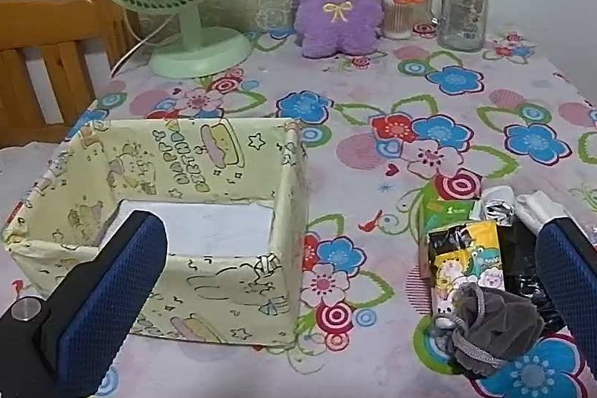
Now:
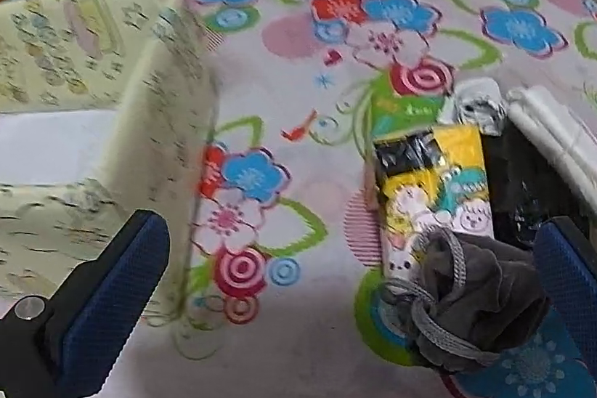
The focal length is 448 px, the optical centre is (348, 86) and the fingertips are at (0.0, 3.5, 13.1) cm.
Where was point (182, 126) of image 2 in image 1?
[300, 221]
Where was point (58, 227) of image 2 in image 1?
[241, 282]
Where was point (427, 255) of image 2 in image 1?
[462, 300]
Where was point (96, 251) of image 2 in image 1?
[263, 298]
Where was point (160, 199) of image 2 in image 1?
[294, 268]
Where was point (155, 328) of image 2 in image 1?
[276, 355]
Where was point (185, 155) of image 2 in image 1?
[300, 241]
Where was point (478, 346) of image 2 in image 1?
[494, 355]
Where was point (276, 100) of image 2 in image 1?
[352, 202]
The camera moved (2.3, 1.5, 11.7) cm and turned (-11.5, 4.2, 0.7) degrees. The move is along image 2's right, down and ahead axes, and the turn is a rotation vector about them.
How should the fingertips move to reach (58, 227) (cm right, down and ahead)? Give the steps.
Same point in image 1: (241, 282)
Lens distortion: too large to triangulate
Depth ≈ 12.3 cm
Right of the camera ≈ -9.8 cm
Down from the camera ≈ 4.8 cm
Offset = (right, down, depth) - fingertips = (-9.8, 4.8, 12.3) - (0.0, 3.5, 13.1) = (-9.8, 1.3, -0.8) cm
Would the fingertips close on that exact spot? no
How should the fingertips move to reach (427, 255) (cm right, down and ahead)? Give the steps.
Same point in image 1: (462, 300)
Lens distortion: too large to triangulate
Depth ≈ 16.9 cm
Right of the camera ≈ 3.2 cm
Down from the camera ≈ 6.8 cm
Offset = (right, down, depth) - fingertips = (3.2, 6.8, 16.9) - (0.0, 3.5, 13.1) = (3.2, 3.3, 3.8) cm
Would the fingertips close on that exact spot? no
